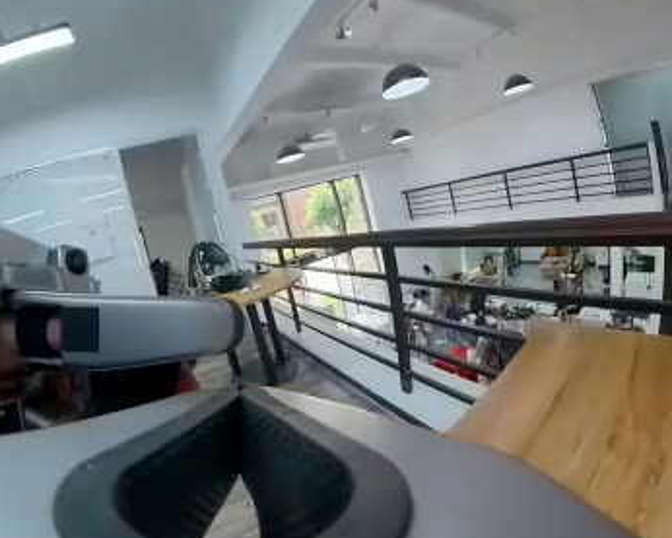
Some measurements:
**Which is further off, the point at (389, 276) or the point at (156, 10)? Reply in plain English.**
Comparing the point at (156, 10) and the point at (389, 276), the more distant object is the point at (156, 10).

**Checking: how far is the point at (146, 138) from my camera right now? Reply in plain English.**
The point at (146, 138) has a depth from the camera of 2.36 meters.

**depth from camera for the point at (412, 195)
Reply in plain English.**
The camera is separated from the point at (412, 195) by 8.26 meters.

**From the camera, how far is the point at (113, 185)? Reply in plain English.**
The camera's distance to the point at (113, 185) comes out to 2.26 meters.

